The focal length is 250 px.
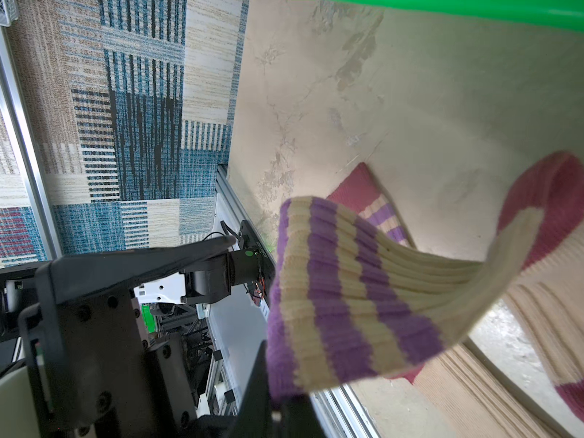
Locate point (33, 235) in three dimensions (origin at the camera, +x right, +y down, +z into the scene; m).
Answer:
(-0.618, 0.038, 0.544)

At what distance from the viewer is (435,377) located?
23.1 centimetres

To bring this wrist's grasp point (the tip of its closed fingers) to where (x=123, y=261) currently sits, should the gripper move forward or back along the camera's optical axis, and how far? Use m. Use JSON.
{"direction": "forward", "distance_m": 0.022}

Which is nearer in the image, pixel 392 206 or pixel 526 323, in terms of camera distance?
pixel 526 323

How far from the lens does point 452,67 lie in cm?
19.8

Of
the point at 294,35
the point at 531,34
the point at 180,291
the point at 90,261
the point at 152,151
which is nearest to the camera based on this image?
the point at 90,261

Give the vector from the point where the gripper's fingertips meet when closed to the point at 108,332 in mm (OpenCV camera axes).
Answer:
(-88, 4, 25)

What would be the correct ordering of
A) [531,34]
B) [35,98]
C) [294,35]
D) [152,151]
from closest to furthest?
[531,34]
[294,35]
[35,98]
[152,151]

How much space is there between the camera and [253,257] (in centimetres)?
48.2

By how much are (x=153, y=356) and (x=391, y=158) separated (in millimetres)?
245

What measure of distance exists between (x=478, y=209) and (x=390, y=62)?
147 millimetres

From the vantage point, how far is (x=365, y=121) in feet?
0.880

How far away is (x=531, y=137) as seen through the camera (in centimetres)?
16.7

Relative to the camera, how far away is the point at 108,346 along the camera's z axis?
11.9 centimetres

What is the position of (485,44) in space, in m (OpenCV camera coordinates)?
(0.134, -0.114, 0.181)

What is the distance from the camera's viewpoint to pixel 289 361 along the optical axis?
7.5 cm

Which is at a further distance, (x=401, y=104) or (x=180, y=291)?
(x=180, y=291)

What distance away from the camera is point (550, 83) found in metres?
0.158

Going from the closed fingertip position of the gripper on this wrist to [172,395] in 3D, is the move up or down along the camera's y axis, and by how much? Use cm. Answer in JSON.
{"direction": "down", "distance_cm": 4.8}

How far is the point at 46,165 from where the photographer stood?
490 millimetres

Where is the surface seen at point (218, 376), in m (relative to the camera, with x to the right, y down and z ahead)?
(-0.256, 0.506, 0.837)

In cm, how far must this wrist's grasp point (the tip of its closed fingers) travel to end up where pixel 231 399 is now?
78.8

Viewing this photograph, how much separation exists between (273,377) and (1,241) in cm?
79.9

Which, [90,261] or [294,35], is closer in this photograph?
[90,261]

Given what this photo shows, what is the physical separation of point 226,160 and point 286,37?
0.383 metres

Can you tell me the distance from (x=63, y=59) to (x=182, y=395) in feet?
1.890

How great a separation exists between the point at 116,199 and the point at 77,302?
0.610m
